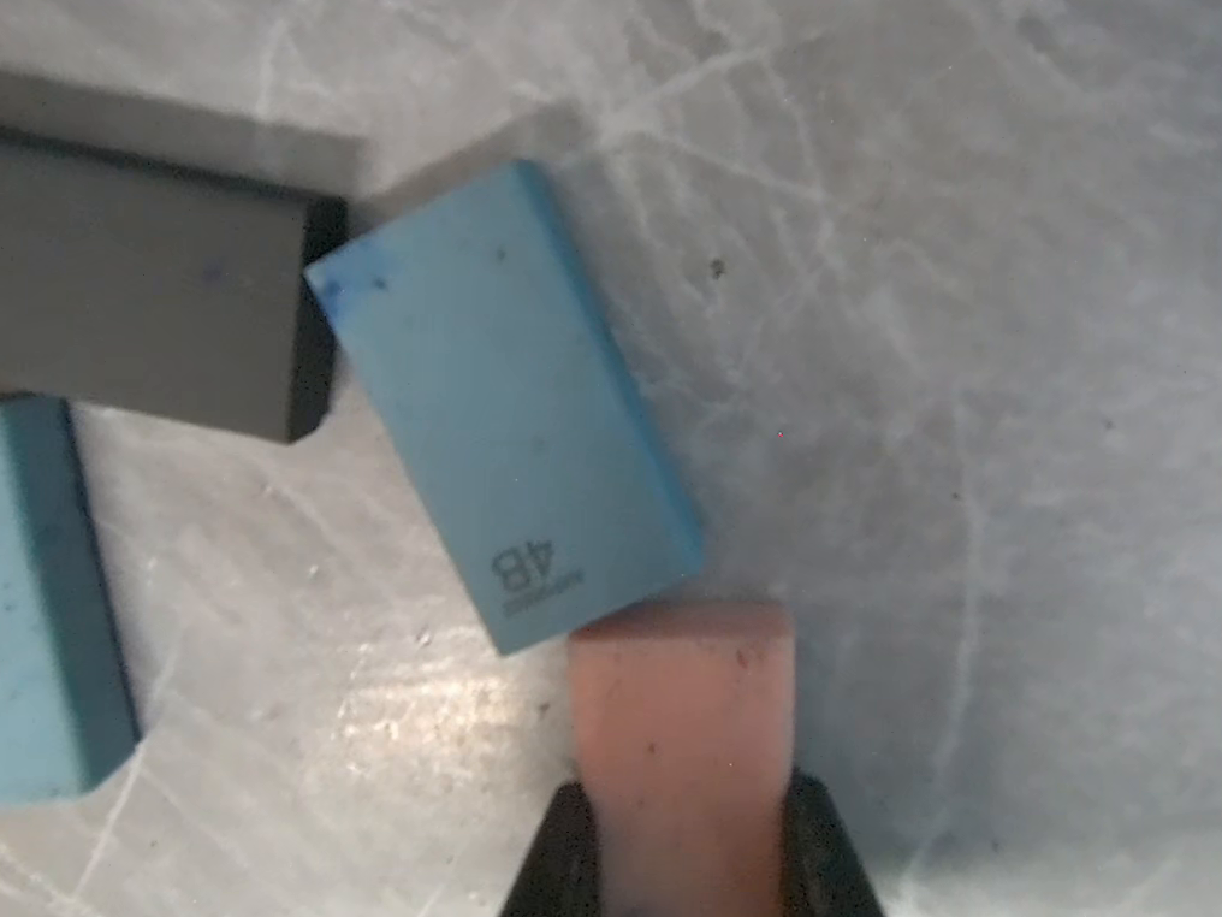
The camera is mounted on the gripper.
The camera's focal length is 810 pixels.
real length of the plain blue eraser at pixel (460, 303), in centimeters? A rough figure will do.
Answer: 4 centimeters
